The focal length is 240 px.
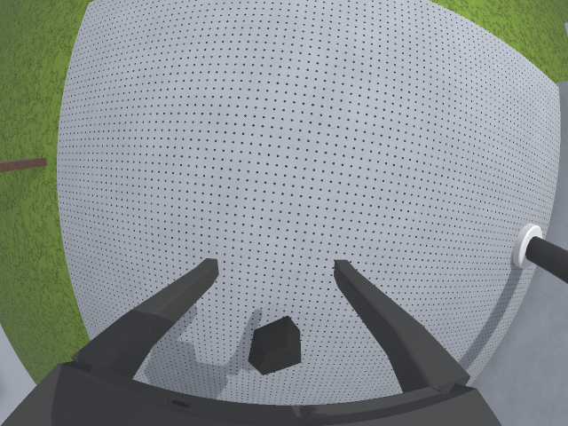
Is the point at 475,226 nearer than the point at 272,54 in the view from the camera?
No

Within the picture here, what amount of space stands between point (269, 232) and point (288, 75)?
0.199m

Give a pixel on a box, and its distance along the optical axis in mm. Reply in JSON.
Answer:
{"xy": [275, 346], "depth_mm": 279}

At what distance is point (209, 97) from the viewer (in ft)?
0.881

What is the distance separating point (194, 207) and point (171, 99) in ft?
0.490

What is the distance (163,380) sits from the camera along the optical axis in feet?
1.290

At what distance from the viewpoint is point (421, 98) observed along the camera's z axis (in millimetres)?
259

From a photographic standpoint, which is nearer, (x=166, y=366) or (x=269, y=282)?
(x=269, y=282)

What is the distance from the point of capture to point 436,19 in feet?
0.738

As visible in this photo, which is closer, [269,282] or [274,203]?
[274,203]

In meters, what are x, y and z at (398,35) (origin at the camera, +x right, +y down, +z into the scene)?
(0.158, -0.245, 0.238)

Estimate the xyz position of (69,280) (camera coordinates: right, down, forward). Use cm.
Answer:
(-150.9, 47.8, 115.9)

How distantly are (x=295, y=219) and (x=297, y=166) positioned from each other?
67 mm

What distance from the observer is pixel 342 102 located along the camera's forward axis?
266 mm

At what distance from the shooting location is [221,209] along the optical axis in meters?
0.301

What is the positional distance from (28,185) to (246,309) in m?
1.945

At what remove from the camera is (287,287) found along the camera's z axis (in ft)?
1.062

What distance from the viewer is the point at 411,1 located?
221 millimetres
